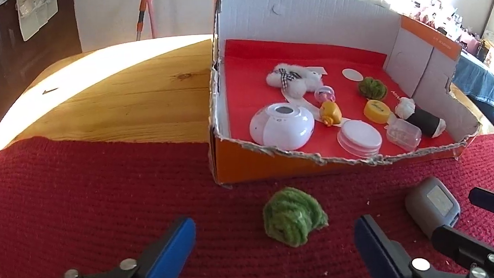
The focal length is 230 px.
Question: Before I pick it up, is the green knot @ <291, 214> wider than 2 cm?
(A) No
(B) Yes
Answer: B

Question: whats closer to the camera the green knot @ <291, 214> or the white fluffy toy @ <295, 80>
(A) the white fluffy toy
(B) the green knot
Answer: B

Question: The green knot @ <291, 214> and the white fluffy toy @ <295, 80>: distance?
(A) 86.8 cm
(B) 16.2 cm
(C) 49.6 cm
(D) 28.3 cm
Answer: B

